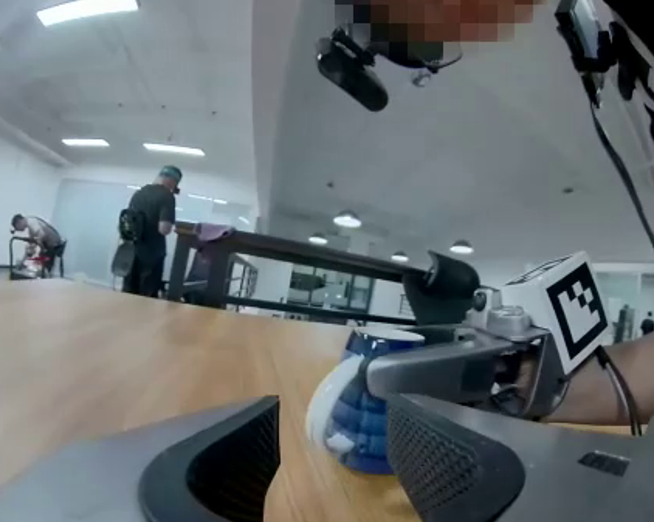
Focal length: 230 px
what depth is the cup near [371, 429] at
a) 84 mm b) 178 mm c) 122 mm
c) 122 mm
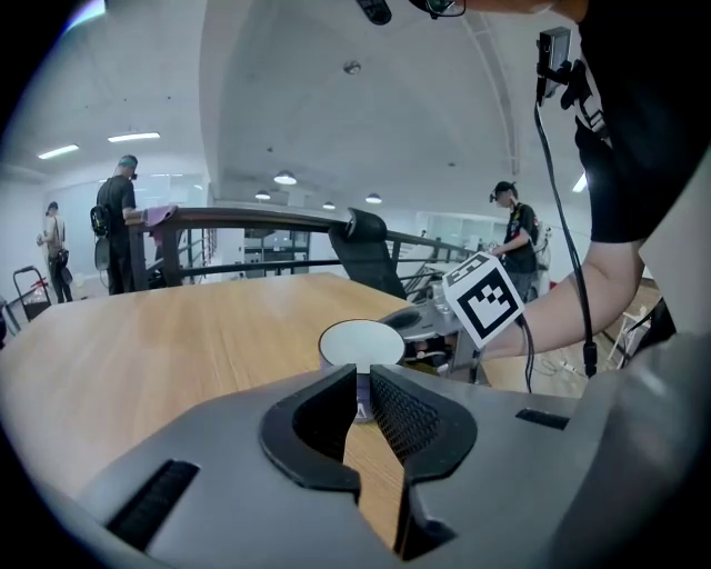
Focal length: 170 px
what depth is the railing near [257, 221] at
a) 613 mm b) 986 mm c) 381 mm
a) 613 mm
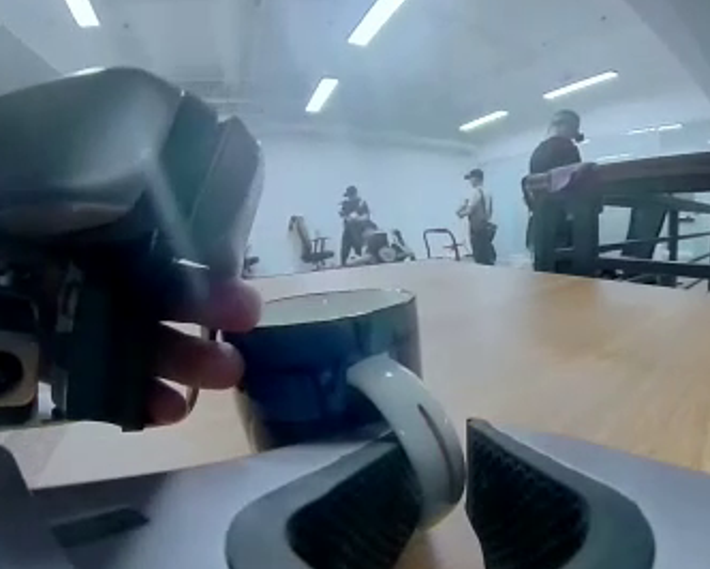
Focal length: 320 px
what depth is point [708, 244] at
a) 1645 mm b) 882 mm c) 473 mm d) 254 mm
a) 1645 mm
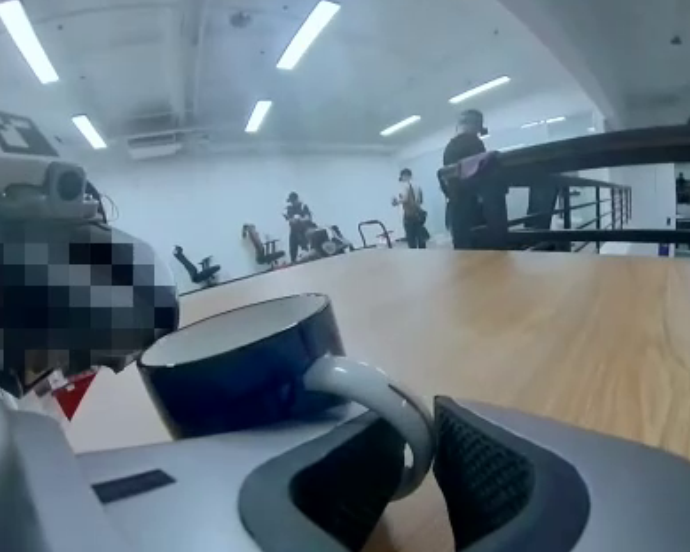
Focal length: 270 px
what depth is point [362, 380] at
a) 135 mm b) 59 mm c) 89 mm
c) 89 mm
